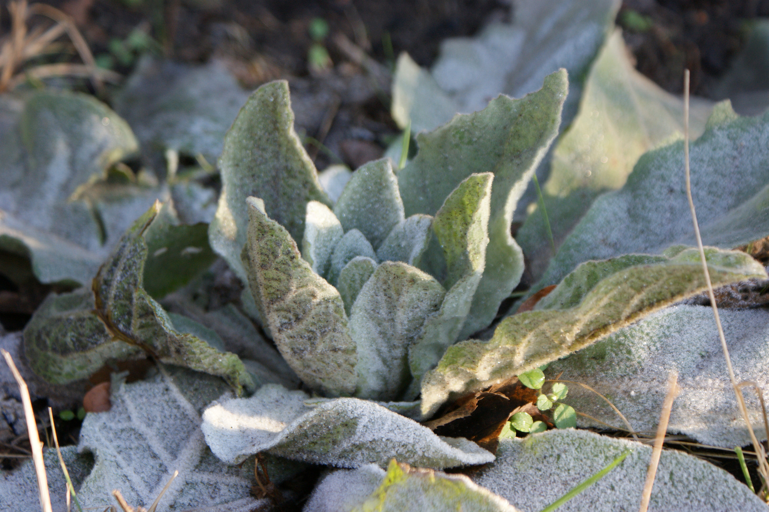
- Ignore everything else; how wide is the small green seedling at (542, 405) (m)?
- 0.022m
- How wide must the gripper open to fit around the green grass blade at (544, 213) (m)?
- 0.002m
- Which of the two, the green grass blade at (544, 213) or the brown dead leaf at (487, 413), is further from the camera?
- The green grass blade
